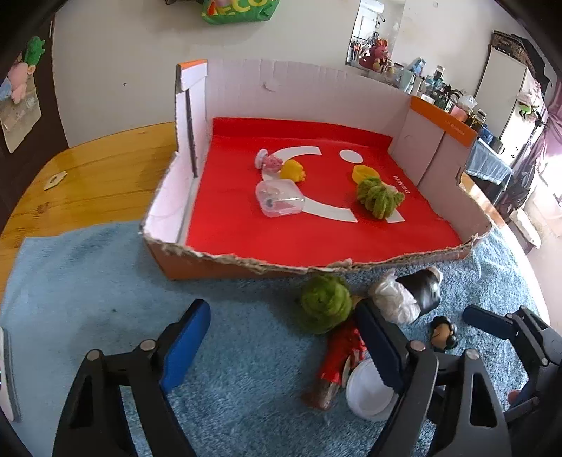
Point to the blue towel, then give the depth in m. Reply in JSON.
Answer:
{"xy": [105, 288], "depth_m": 0.113}

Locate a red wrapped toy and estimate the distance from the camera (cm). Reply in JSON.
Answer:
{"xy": [339, 357], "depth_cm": 10.1}

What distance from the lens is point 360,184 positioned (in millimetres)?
183

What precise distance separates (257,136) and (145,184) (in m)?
0.15

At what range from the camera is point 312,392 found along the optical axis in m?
0.09

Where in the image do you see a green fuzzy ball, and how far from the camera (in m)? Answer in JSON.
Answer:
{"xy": [325, 308], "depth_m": 0.102}

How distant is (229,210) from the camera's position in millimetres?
168

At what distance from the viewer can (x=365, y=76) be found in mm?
944

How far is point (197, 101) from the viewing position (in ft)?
0.55

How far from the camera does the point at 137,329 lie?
10.3 cm

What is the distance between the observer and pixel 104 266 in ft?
0.40

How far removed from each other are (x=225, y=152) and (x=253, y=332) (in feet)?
0.64

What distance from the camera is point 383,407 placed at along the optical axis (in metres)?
0.09

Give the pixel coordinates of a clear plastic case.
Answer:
[279,202]

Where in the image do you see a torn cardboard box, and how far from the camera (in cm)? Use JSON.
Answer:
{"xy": [218, 267], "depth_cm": 10.2}

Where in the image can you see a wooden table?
(98, 169)

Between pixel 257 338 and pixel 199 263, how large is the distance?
0.175ft

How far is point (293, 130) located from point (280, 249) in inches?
7.29

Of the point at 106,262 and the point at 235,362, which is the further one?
the point at 106,262

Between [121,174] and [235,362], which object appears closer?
[235,362]

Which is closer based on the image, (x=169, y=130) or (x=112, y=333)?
(x=112, y=333)

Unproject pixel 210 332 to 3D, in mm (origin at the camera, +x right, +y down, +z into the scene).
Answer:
(-41, 51, 112)

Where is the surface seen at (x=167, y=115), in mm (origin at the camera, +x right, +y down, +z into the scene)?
(-644, -721, 931)
